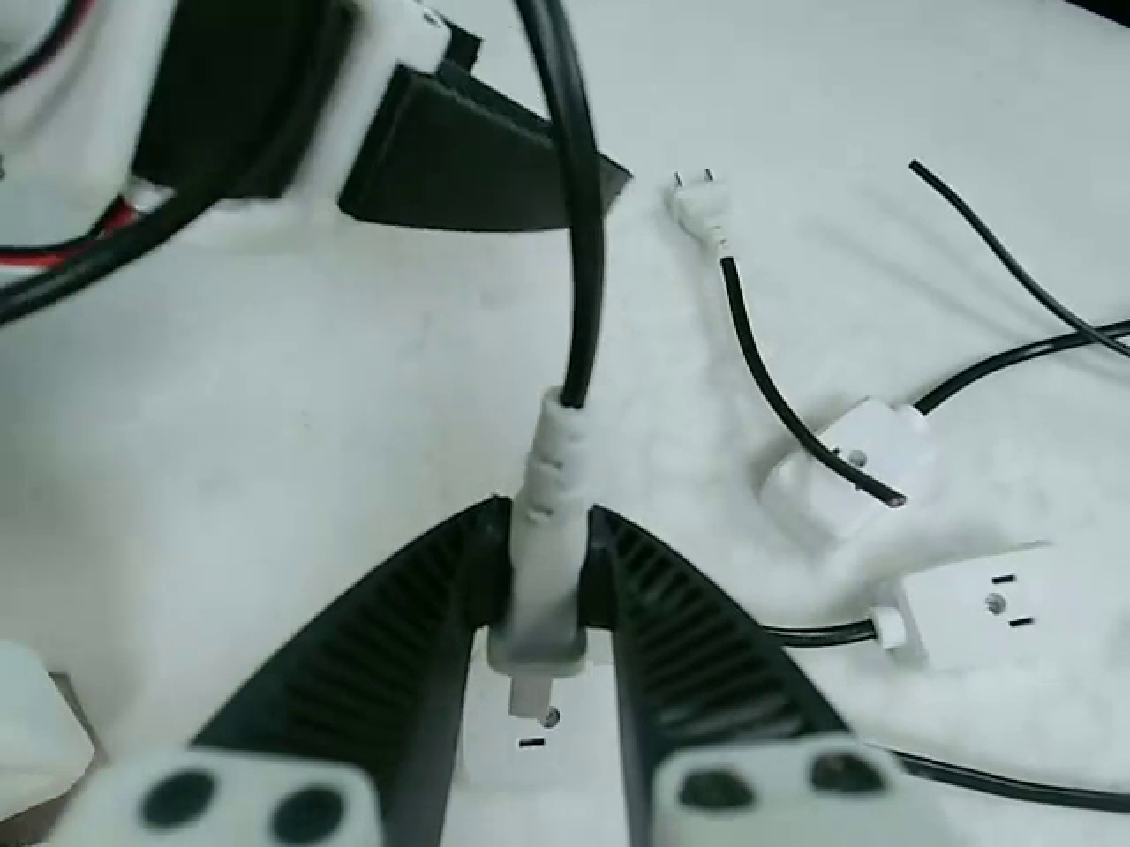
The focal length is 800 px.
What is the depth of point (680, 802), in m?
0.074
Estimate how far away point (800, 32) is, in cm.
39.6
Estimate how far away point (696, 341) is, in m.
0.301
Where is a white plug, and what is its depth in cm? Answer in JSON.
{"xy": [1033, 600], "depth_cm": 23.7}
